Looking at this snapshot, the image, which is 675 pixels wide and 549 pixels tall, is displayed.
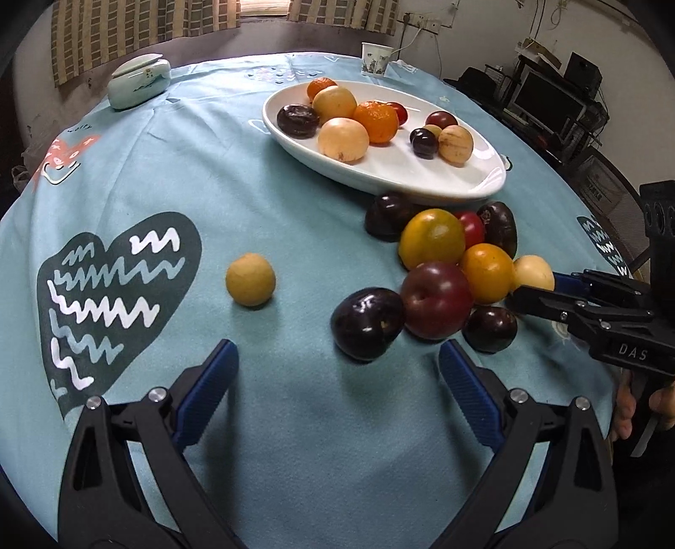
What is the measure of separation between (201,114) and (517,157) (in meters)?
0.473

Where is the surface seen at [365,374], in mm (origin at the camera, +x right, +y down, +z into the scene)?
(14, 50, 115)

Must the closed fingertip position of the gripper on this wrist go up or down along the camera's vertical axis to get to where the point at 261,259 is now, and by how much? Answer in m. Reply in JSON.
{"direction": "up", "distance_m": 0.039}

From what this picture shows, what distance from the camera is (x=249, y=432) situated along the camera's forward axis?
0.091 meters

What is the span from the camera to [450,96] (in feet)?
1.445

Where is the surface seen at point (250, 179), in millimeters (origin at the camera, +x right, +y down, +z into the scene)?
(-67, -69, 185)

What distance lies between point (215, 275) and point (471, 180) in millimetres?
244

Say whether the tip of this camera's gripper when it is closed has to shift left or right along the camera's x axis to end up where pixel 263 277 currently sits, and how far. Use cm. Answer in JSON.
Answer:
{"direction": "left", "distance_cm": 3.5}

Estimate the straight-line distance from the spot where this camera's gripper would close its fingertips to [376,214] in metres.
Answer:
0.075

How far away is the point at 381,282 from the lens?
0.485ft

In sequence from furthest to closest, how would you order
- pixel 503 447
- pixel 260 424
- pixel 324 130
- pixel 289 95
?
1. pixel 289 95
2. pixel 324 130
3. pixel 260 424
4. pixel 503 447

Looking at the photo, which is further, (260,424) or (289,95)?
(289,95)

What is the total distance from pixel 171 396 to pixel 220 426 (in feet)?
0.122

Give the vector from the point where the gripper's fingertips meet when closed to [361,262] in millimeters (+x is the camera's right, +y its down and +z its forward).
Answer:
(15, -38, 24)

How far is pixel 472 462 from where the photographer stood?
0.089m

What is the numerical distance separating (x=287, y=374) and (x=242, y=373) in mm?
21

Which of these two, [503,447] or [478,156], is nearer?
[503,447]

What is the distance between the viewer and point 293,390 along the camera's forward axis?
106 millimetres

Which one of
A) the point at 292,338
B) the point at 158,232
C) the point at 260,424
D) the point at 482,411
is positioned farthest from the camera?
the point at 158,232

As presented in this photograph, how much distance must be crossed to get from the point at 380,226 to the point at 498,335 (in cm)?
9.5

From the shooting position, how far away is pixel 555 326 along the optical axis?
146 millimetres

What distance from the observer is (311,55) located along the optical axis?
0.523m

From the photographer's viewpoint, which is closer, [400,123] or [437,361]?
[437,361]

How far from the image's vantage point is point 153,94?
0.983 ft

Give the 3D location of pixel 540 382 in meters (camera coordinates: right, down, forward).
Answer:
(0.131, 0.074, 0.117)

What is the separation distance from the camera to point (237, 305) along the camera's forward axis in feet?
0.413

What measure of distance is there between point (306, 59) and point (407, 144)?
47.5 cm
